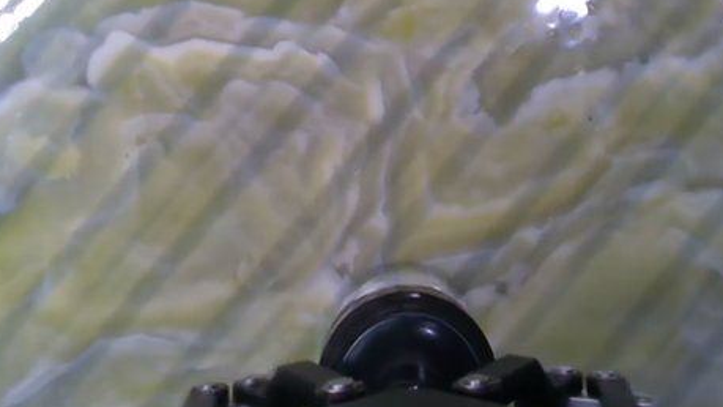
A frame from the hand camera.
The camera sees the point at <186, 232> at a depth of 36.5 centimetres.
The camera sees the point at <682, 390> at a depth of 35.3 centimetres.
The camera sees the point at <117, 335> at a depth of 36.8 centimetres.
The camera sees the point at <517, 248> at a depth of 35.6 centimetres.
The camera sees the point at <422, 142> at a depth of 35.7 centimetres.
